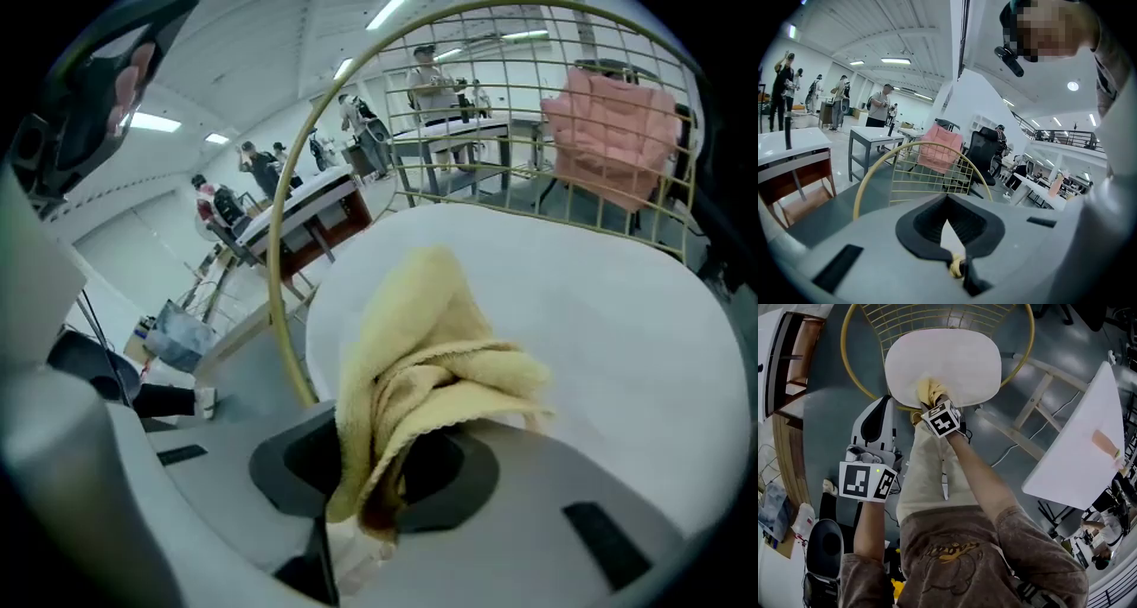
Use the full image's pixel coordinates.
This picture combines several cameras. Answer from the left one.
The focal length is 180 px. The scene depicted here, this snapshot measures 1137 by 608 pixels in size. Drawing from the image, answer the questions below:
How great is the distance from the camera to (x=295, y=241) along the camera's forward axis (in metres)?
1.062

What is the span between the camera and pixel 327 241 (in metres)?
1.055

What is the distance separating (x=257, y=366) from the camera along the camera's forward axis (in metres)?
0.842

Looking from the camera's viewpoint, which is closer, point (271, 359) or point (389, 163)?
point (271, 359)

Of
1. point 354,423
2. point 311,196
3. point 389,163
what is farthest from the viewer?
point 389,163

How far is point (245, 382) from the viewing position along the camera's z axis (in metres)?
0.809

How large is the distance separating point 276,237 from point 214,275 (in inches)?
166.38

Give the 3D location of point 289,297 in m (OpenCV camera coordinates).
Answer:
(-0.930, -0.103, 1.706)

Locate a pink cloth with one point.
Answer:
(611, 125)

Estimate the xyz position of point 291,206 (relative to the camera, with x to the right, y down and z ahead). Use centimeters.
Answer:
(-37.7, -43.1, 65.4)

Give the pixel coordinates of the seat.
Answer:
[594, 298]

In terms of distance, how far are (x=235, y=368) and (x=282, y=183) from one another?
1217 mm

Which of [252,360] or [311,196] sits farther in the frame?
[252,360]

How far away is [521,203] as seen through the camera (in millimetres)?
852

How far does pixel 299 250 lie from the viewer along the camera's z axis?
110.9cm

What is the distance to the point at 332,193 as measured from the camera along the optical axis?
694mm

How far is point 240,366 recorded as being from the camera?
2.961 feet

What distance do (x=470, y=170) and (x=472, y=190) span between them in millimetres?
314

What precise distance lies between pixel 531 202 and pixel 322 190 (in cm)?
121.3
